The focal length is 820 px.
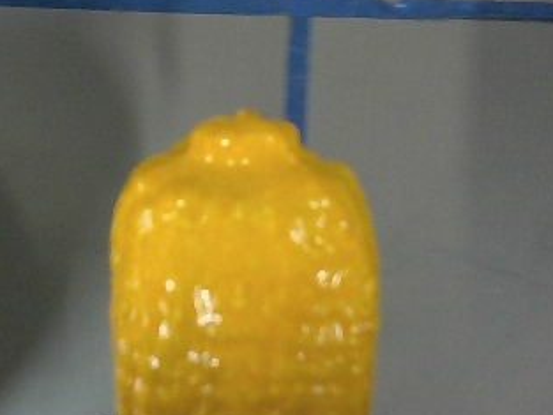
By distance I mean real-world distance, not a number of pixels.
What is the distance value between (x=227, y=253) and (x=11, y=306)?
0.851 feet

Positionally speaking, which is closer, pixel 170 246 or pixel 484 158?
pixel 170 246

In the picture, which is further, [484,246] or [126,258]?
[484,246]

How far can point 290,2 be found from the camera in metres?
0.35

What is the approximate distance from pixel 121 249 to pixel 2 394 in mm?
260

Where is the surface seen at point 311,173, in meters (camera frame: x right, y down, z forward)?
(0.006, -0.006, 0.135)

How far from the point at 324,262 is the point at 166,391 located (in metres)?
0.03

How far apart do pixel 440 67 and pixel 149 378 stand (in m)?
0.26

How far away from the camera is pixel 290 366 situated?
129 mm

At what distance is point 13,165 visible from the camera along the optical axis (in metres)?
0.35

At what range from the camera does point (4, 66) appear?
1.131 ft

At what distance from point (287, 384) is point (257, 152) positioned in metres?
0.04

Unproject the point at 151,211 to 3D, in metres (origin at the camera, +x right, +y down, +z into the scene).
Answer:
(-0.020, 0.001, 0.131)

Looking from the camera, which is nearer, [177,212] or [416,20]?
[177,212]

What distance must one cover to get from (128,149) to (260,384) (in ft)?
0.79

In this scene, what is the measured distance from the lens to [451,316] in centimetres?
37.0

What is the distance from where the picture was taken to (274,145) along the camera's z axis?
13.7cm

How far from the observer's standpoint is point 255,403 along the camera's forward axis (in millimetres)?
128

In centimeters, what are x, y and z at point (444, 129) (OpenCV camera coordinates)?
(7.1, -3.4, 36.0)

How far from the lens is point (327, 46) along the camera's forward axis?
1.157 ft

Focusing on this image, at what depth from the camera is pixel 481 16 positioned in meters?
0.35
